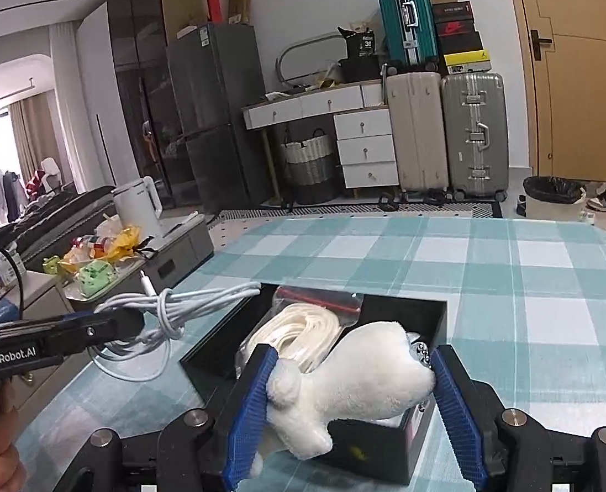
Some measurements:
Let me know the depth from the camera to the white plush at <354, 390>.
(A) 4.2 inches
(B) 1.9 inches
A
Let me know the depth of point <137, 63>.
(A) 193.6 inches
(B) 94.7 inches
B
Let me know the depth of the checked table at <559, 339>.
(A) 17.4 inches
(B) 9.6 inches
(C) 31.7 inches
B
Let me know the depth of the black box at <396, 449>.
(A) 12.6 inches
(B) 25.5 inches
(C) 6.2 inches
C
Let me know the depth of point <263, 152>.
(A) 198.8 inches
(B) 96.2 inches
B
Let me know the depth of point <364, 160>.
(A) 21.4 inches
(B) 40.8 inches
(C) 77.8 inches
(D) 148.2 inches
C
